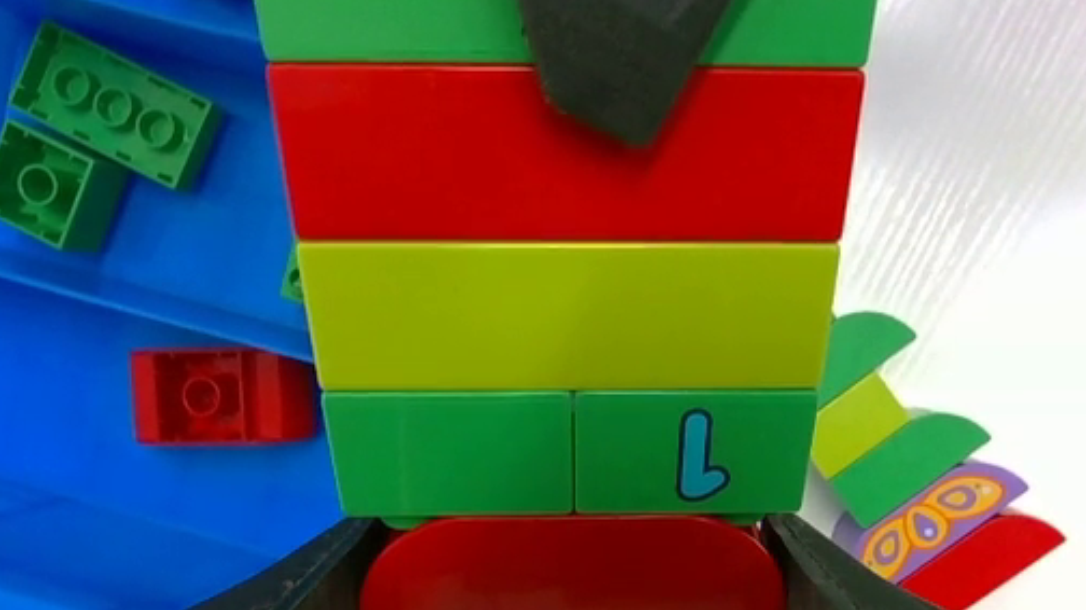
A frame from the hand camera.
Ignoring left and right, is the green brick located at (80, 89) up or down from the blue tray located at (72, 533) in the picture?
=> up
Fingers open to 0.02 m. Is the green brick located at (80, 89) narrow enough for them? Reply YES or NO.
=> NO
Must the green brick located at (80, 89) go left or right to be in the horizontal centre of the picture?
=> right
